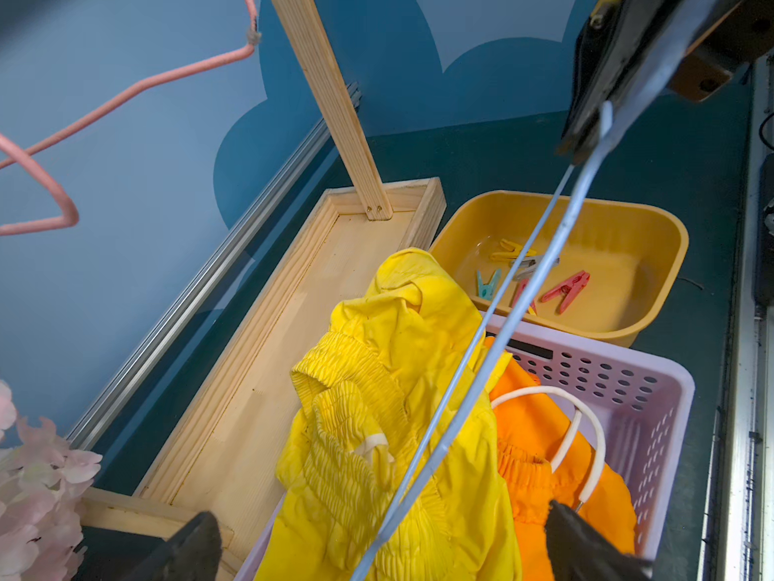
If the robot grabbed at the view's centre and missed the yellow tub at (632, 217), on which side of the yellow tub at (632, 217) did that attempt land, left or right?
Left

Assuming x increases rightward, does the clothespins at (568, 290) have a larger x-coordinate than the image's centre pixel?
Yes

